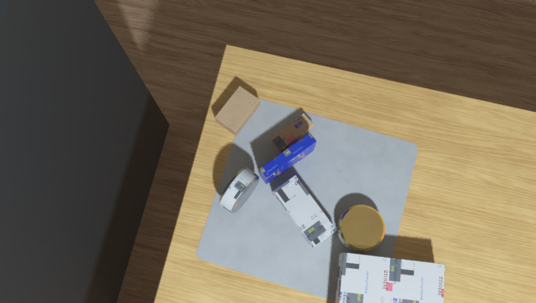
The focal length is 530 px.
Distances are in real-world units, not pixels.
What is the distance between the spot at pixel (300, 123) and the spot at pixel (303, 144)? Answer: 78 millimeters
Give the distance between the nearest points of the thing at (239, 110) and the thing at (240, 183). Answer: 78 millimeters
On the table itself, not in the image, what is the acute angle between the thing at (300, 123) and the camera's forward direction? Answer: 51 deg
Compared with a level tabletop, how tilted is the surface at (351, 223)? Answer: 0 deg
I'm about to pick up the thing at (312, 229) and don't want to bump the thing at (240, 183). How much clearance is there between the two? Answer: 32 millimeters
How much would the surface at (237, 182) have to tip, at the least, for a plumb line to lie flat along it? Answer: 84 deg
